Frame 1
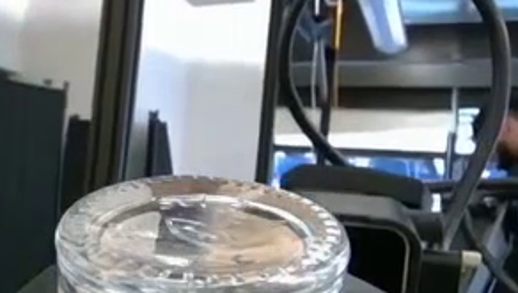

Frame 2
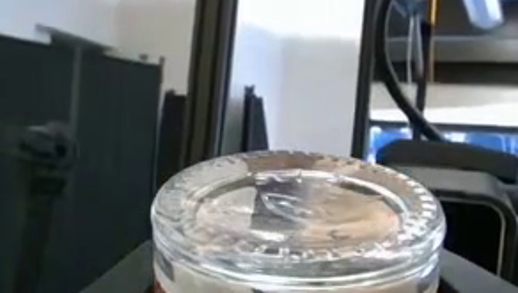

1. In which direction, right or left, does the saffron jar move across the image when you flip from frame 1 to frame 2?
right
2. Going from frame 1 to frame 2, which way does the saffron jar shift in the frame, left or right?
right
